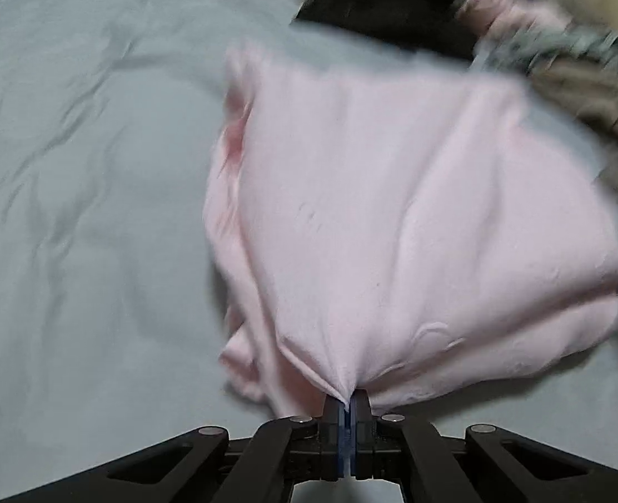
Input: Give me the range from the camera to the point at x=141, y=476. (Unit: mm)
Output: It's 74 mm away.
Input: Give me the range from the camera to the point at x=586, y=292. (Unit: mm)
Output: It's 200 mm away.
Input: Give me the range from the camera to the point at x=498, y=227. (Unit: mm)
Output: It's 190 mm away.
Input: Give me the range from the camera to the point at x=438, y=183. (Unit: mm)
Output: It's 192 mm away.
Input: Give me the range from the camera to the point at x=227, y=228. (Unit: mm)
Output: It's 181 mm away.
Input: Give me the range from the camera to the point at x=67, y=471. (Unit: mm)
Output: It's 158 mm away.
